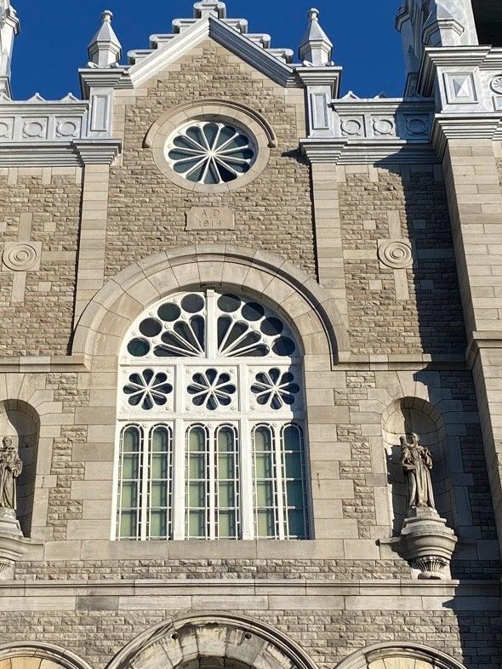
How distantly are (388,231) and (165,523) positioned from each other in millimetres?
6295

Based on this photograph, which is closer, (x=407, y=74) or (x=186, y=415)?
(x=186, y=415)

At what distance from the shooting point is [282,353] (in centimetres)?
2126

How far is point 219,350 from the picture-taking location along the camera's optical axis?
21.3 meters

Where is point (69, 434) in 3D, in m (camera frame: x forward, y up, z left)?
(20.07, -1.48, 2.69)

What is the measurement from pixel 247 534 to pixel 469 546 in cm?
309

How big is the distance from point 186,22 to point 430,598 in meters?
12.0

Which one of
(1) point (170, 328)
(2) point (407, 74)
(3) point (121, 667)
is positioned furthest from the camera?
(2) point (407, 74)

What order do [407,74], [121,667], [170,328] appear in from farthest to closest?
[407,74]
[170,328]
[121,667]

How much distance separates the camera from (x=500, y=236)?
2155 centimetres

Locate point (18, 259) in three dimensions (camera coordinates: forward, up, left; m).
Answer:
(21.95, 1.22, 3.77)

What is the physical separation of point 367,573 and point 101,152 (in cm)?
869

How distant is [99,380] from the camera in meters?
20.6

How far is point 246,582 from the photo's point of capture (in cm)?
1855

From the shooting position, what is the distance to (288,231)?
22352 millimetres

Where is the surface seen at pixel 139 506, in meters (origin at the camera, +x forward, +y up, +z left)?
(19.65, -2.48, 1.62)

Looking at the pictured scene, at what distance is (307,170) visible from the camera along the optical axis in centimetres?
2309

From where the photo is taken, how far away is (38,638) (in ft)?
59.3

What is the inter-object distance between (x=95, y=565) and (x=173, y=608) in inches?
50.5

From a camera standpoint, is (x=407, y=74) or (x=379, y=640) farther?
(x=407, y=74)

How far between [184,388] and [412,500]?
3940mm

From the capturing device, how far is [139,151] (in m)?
23.3

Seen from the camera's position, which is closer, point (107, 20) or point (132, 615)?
point (132, 615)
